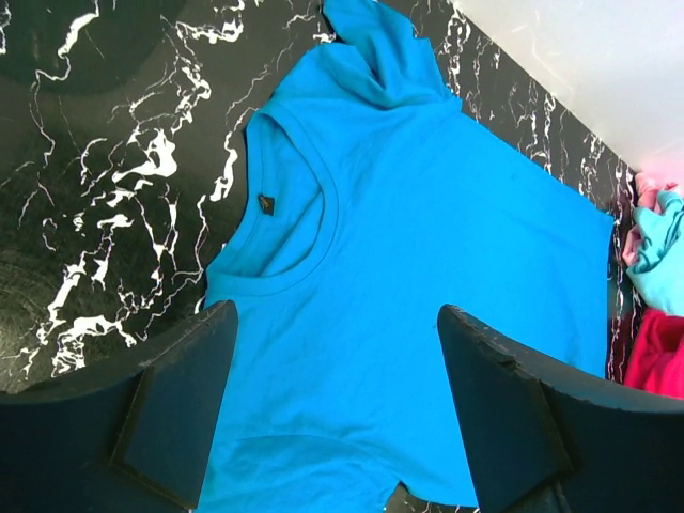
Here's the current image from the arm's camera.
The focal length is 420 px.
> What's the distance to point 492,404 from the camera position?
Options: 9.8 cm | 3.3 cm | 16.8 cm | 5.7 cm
9.8 cm
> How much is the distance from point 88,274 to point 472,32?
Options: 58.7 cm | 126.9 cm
58.7 cm
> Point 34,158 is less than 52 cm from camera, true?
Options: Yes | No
Yes
